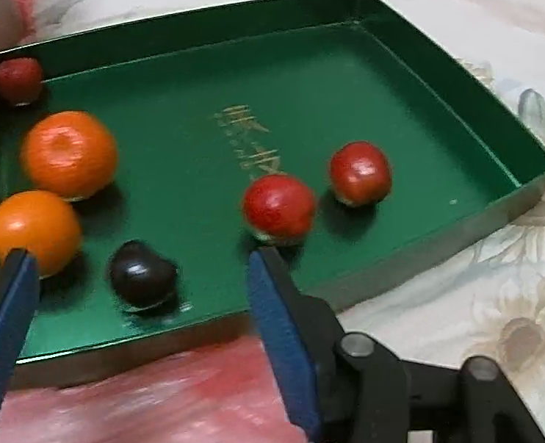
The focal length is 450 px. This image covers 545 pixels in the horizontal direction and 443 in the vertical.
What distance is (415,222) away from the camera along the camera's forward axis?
234mm

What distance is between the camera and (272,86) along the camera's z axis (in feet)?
0.952

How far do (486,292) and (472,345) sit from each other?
0.031 metres

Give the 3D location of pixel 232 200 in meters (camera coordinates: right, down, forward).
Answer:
(-0.020, -0.011, 0.230)

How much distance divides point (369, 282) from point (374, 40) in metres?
0.228

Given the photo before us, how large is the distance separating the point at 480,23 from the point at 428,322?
298 mm

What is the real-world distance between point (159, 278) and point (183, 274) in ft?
0.092

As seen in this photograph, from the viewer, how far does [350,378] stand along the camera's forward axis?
0.266 ft

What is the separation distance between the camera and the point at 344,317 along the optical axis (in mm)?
201

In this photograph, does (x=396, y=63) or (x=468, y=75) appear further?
(x=396, y=63)

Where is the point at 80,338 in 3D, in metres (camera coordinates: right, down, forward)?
(-0.078, 0.052, 0.175)

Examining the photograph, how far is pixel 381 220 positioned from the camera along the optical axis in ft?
0.762

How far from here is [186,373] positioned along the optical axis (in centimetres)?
16.3

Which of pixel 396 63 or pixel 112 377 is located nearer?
pixel 112 377

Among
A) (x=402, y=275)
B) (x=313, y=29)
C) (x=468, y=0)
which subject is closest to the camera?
(x=402, y=275)

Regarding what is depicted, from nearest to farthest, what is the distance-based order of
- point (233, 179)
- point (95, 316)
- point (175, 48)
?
point (95, 316), point (233, 179), point (175, 48)

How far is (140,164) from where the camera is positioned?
0.781 ft

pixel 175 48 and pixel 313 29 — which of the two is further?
pixel 313 29

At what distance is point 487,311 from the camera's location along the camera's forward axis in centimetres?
19.8

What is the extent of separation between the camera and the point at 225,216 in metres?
0.224

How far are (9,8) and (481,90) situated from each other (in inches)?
13.77

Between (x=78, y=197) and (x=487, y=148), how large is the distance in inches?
9.86

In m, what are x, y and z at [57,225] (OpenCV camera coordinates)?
(-0.087, 0.003, 0.171)
